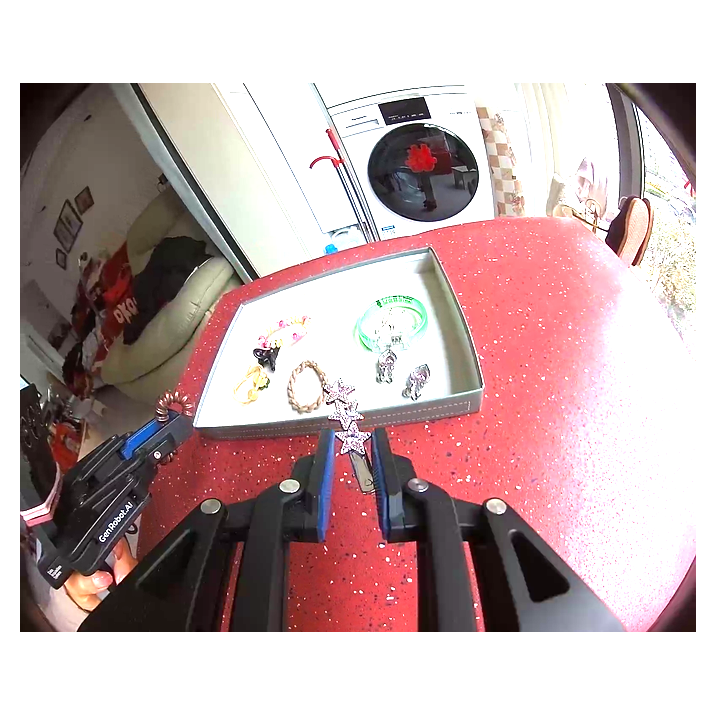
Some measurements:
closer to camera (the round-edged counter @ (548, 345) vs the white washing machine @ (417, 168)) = round-edged counter
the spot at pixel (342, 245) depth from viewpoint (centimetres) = 116.5
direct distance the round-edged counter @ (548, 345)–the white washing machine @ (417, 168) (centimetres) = 105.7
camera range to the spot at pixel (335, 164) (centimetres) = 70.8
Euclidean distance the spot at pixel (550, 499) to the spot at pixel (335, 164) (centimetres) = 103.5
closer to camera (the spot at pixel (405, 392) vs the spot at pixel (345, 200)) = spot at pixel (405, 392)
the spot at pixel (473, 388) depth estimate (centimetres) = 18.9
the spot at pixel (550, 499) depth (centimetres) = 13.1
